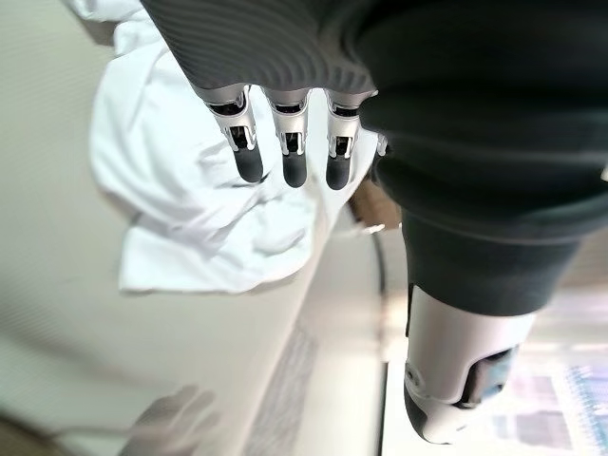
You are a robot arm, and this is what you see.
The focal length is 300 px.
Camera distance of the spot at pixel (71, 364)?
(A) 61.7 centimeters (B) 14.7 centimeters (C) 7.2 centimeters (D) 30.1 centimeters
(D)
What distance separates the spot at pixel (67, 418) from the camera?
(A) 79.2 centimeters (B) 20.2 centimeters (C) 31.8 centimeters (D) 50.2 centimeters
(C)
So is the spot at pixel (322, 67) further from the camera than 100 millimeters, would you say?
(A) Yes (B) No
(B)
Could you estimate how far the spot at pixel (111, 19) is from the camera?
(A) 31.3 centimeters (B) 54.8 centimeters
(A)
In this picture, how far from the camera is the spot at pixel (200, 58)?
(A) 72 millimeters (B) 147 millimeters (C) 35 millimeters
(A)
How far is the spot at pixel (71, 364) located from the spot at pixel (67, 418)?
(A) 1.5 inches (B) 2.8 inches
(B)
